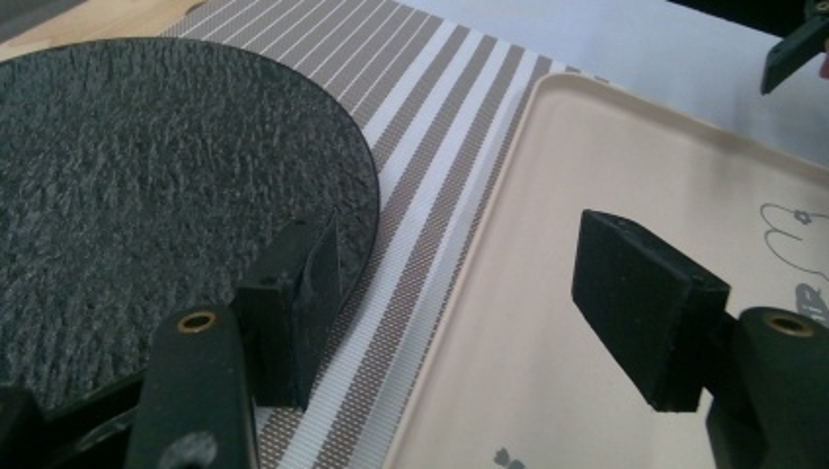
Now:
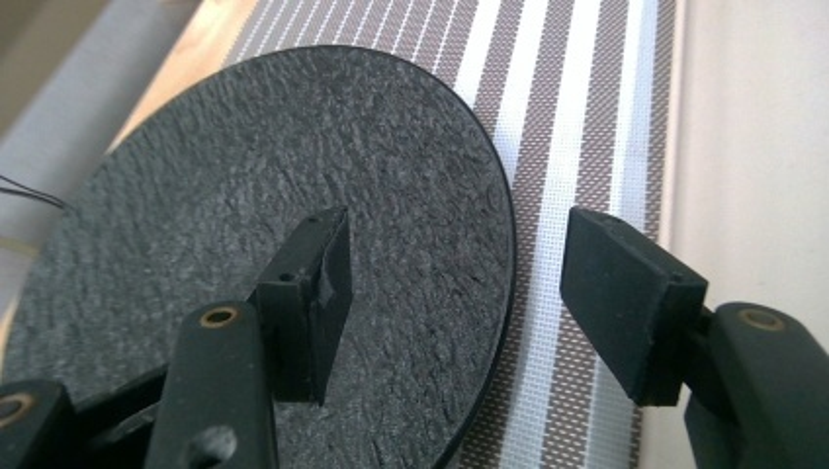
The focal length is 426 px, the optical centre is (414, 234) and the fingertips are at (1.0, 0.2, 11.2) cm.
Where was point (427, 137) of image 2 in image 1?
[332, 157]
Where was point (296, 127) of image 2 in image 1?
[226, 110]
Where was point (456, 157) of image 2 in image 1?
[349, 177]
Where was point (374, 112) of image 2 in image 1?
[297, 124]
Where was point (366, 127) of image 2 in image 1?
[287, 133]
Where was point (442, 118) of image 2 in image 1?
[348, 148]
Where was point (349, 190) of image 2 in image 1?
[257, 174]
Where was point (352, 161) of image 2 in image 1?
[267, 153]
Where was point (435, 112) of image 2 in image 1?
[344, 142]
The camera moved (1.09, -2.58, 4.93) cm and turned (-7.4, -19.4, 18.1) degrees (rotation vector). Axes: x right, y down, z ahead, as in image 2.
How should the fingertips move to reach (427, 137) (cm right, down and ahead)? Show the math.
Same point in image 1: (332, 157)
Lens distortion: small
With the camera's turn undone = (332, 157) rotated by (7.4, 19.4, -18.1) degrees = (446, 108)
Parallax in y = 108 - 137 = -29 px
Pixels from centre = 108 - 234 = -126 px
Depth = (focal length · move down - pixels from centre · move ahead) / parallax = (426 · (-2.58) - (-126) · 4.93) / (-29) = (-1099.08 - (-621.18)) / (-29) = -477.9 / (-29) = 16.5 cm
Right of the camera = (x - centre x) · depth / focal length = (427 - 414) · 16.5 / 426 = 0.5 cm
Down from the camera = (y - centre y) · depth / focal length = (137 - 234) · 16.5 / 426 = -3.8 cm
Offset = (right, down, depth) - fingertips = (0.5, -3.8, 16.5) - (1.0, 0.2, 11.2) = (-0.5, -4.0, 5.3) cm
Would closing now pinch that exact spot? no
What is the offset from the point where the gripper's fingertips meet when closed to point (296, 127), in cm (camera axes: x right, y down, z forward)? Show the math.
Same point in image 1: (226, 110)
Lens distortion: small
With the camera's turn undone = (226, 110) rotated by (7.4, 19.4, -18.1) degrees = (341, 104)
Parallax in x = 341 - 296 = 45 px
Pixels from centre = 341 - 414 = -73 px
Depth = (focal length · move right - pixels from centre · move ahead) / parallax = (426 · 1.09 - (-73) · 4.93) / 45 = (464.34 - (-359.89)) / 45 = 824.23 / 45 = 18.3 cm
Right of the camera = (x - centre x) · depth / focal length = (296 - 414) · 18.3 / 426 = -5.1 cm
Down from the camera = (y - centre y) · depth / focal length = (127 - 234) · 18.3 / 426 = -4.6 cm
Offset = (right, down, depth) - fingertips = (-5.1, -4.6, 18.3) - (1.0, 0.2, 11.2) = (-6.1, -4.8, 7.1) cm
Would closing now pinch that exact spot? no
